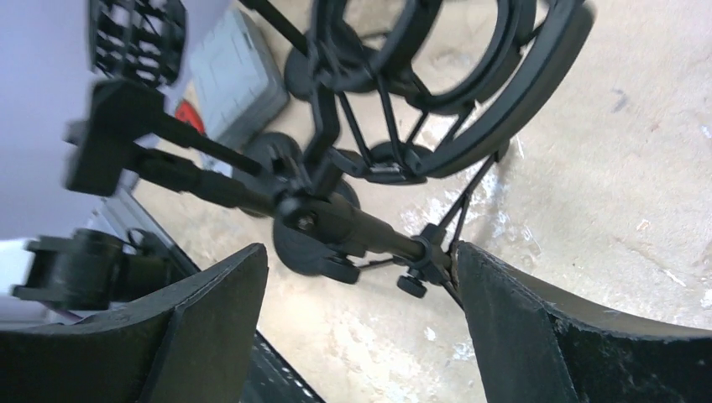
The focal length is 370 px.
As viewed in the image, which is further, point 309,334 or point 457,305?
point 309,334

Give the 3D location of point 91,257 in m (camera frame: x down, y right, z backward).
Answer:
(0.055, -0.294, -0.391)

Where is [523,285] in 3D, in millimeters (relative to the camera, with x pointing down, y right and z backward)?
(21, 43, -97)

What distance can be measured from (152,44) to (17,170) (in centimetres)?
51.2

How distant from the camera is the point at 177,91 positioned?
2.202ft

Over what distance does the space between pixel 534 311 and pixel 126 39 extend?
0.294 metres

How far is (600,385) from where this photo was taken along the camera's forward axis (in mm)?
62

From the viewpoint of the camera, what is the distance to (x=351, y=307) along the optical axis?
0.344 metres

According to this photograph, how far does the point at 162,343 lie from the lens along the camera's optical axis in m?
0.076

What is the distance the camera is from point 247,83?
451 millimetres

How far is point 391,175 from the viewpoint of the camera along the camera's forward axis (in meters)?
0.107

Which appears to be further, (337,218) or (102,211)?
(102,211)

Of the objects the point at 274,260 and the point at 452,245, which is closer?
the point at 452,245

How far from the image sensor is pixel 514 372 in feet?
0.304

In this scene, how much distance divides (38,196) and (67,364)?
2.470ft

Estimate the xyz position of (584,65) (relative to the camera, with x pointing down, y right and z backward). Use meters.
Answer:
(-0.113, 0.178, -0.288)

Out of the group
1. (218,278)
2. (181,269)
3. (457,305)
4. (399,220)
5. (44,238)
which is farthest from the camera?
(181,269)

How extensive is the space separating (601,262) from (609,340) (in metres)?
0.226

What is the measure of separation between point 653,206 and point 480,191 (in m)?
0.117

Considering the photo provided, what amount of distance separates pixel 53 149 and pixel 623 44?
2.563ft

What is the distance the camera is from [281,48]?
0.508 metres

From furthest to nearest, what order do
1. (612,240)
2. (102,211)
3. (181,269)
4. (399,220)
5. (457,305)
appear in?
(102,211), (181,269), (399,220), (457,305), (612,240)

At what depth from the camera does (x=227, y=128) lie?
458 mm
